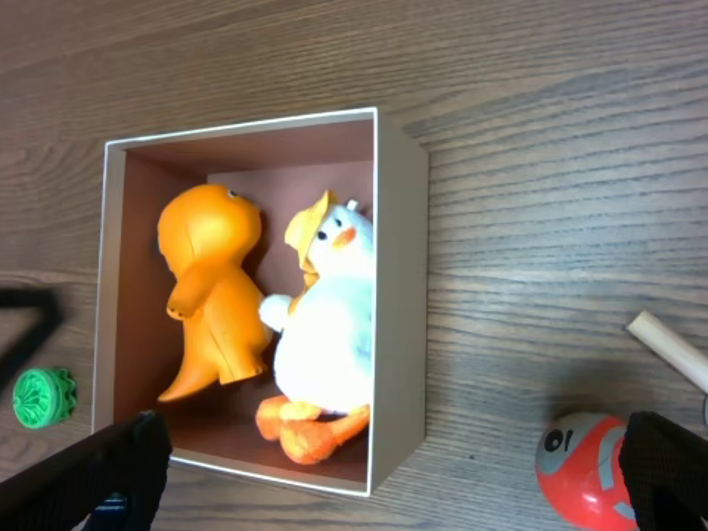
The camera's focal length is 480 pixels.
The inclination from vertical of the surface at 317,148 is 1°.
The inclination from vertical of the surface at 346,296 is 43°.
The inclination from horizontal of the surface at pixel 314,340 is 13°.
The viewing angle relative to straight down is 26°.
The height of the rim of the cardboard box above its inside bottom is 89 mm.
